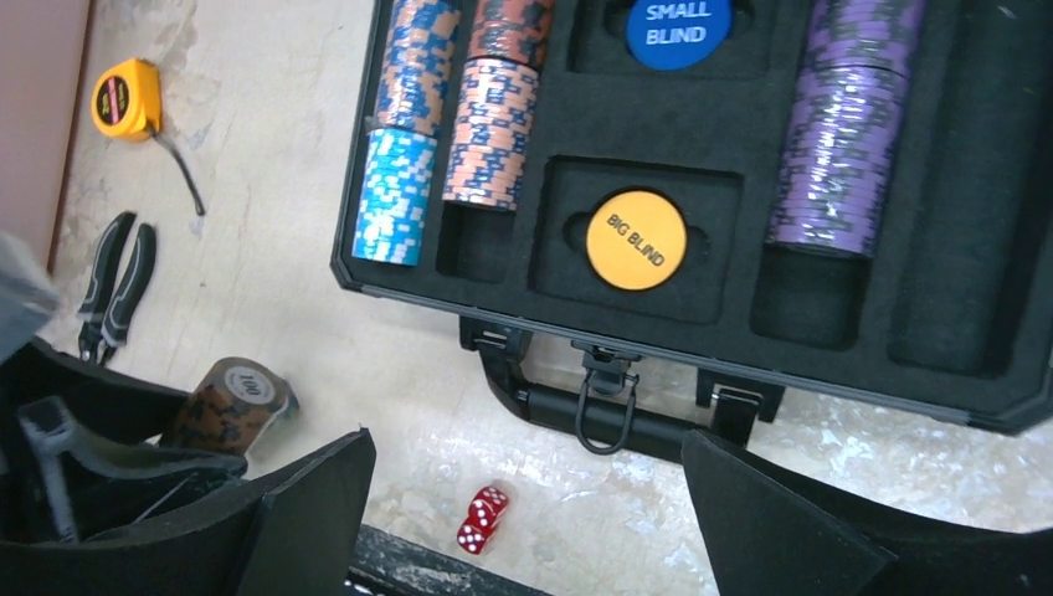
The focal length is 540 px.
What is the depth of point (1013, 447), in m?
0.238
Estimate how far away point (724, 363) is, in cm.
23.2
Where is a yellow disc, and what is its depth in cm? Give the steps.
Location: (637, 230)
Edge pixels: (586, 240), (686, 240)
Size in pixels = 686 - 586 = 100 px
Physical size ~ 4.8 cm
Depth = focal length * physical size / size in pixels = 540 * 4.8 / 100 = 25.9 cm
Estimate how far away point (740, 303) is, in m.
0.229
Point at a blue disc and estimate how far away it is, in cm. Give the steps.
Location: (674, 30)
Edge pixels: (627, 35), (727, 35)
Size in pixels = 727 - 627 = 100 px
Physical size ~ 4.7 cm
Depth = focal length * physical size / size in pixels = 540 * 4.7 / 100 = 25.4 cm
